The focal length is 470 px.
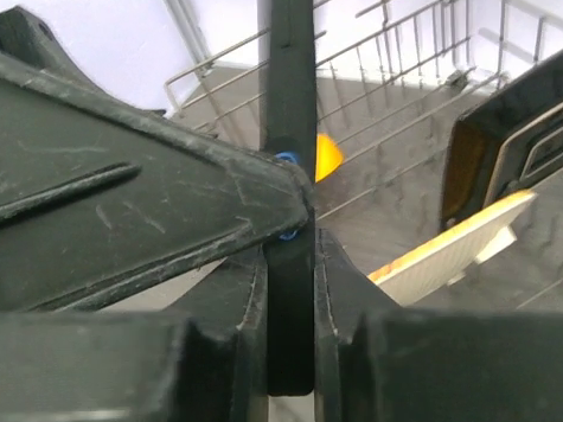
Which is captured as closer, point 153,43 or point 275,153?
point 275,153

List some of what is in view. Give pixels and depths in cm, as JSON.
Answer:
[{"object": "phone", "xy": [562, 110], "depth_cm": 36.1}]

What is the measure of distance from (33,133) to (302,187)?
56 millimetres

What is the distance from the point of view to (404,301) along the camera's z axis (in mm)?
354

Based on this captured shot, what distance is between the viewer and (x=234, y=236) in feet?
0.316

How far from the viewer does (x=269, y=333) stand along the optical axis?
0.111m

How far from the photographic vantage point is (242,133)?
2.541 ft

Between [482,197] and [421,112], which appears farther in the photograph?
[421,112]

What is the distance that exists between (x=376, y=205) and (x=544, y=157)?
0.224 metres

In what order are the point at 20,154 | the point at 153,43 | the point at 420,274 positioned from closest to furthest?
the point at 20,154 → the point at 420,274 → the point at 153,43

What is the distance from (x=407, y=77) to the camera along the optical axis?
72.4 cm

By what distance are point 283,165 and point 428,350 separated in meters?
0.078

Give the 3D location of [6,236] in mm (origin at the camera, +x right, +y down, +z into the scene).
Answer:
(-55, 5, 94)

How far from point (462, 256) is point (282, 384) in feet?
0.849

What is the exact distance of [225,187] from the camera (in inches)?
3.75

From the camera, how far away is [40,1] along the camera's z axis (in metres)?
0.693

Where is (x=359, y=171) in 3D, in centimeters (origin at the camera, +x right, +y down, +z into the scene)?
(10.8, -5.5, 63.6)

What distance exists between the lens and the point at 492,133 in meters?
0.343
